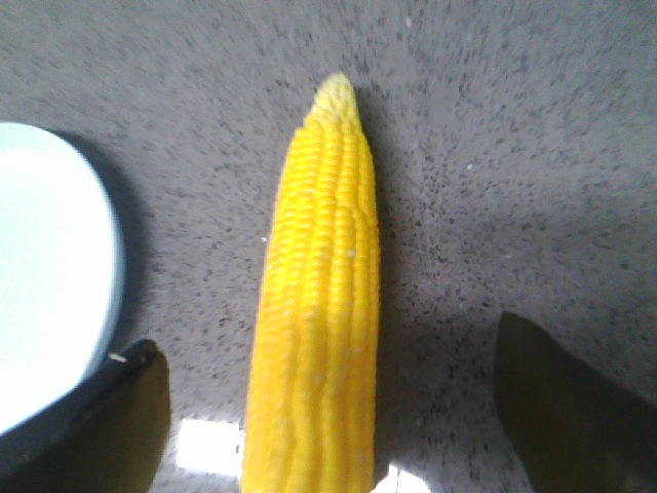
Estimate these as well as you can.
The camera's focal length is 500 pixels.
direction to move the corn @ [313, 359] to reach the plate @ [60, 236], left or right: left
Compared with the corn @ [313, 359], the plate @ [60, 236] is, in distance from the camera, farther.
Sliding the plate @ [60, 236] over to the corn @ [313, 359] would move it in the image in this vertical direction: down.
